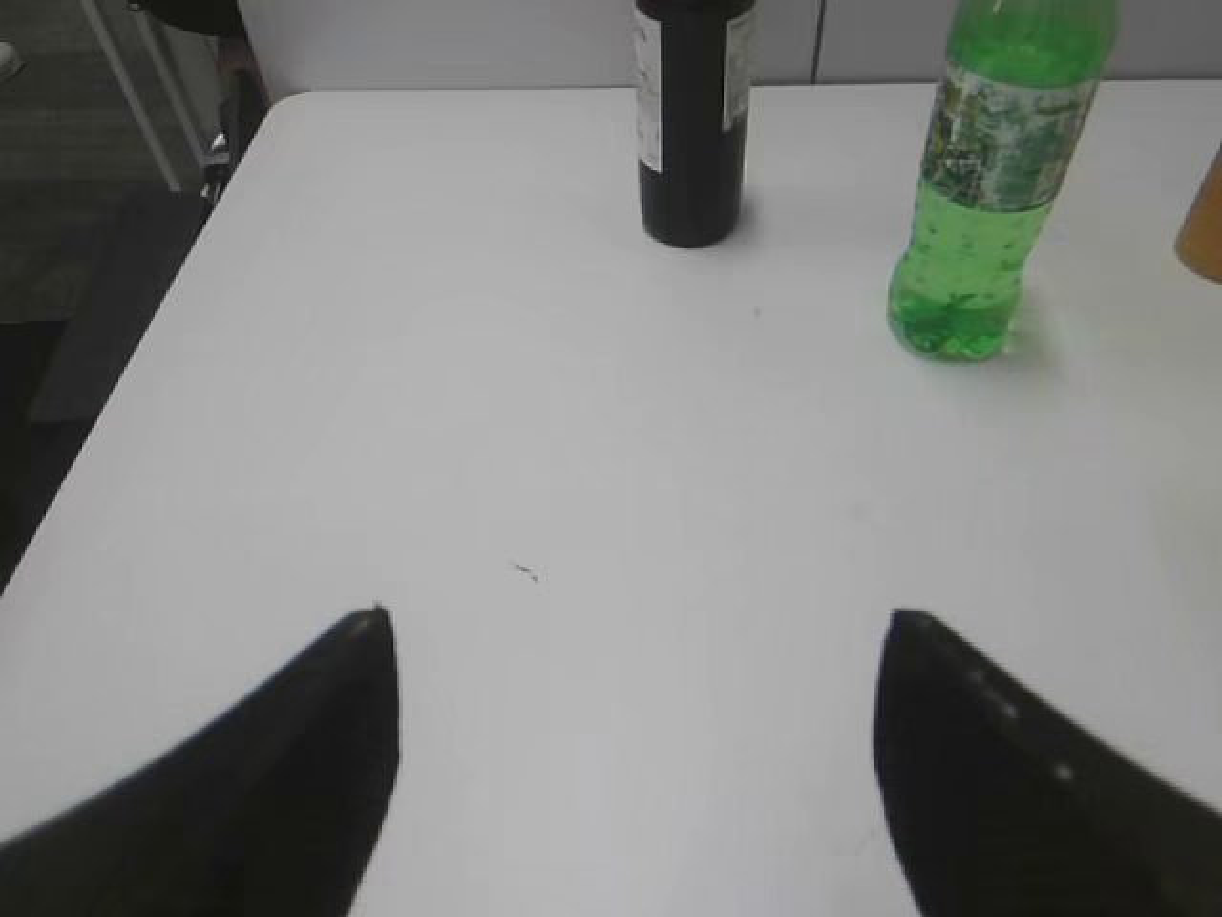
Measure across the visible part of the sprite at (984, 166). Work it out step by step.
True span ≈ 5.6 cm
Opposite edges: (924, 146), (1058, 190)
Span in pixels = √((1058 - 924)² + (190 - 146)²) = 141 px
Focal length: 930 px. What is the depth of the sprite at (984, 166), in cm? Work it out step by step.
Depth = focal length · true span / span in pixels = 930 · 5.6 / 141 = 36.9 cm
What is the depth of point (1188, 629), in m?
0.363
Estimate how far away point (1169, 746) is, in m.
0.331
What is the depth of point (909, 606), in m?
0.369
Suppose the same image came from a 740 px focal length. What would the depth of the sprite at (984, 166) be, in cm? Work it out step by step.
Depth = focal length · true span / span in pixels = 740 · 5.6 / 141 = 29.4 cm
